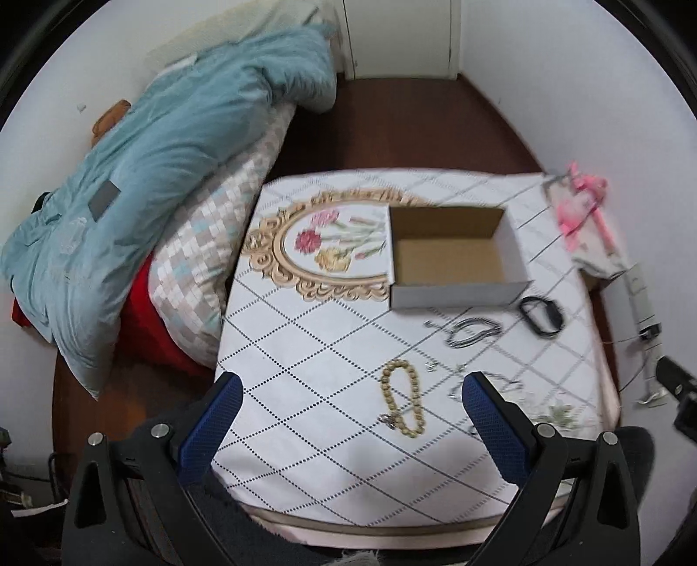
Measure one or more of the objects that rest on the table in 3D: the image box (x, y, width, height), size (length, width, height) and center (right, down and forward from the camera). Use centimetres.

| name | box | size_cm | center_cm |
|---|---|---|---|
| open cardboard box | [388, 206, 143, 103] | [17.9, 13.0, 6.6] | [14.2, -3.6, 32.9] |

